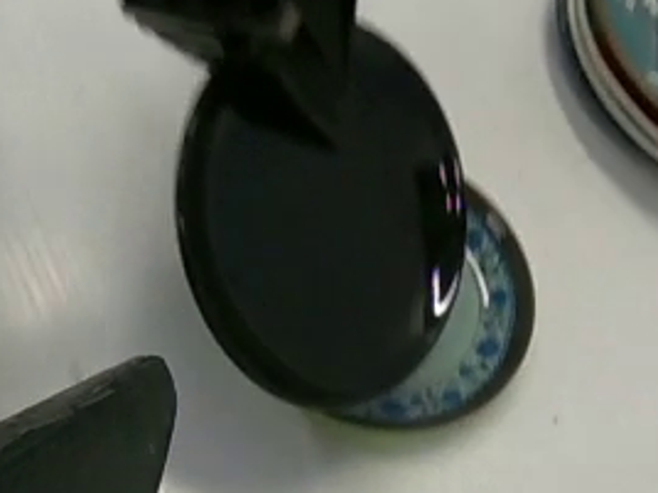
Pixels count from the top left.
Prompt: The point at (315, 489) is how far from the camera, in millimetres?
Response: Depth: 427 millimetres.

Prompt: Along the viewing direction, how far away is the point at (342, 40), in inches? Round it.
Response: Depth: 14 inches.

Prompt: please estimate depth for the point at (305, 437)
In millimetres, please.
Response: 437 millimetres from the camera.

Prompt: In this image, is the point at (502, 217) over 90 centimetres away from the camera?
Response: No.

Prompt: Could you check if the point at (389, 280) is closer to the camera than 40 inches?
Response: Yes.

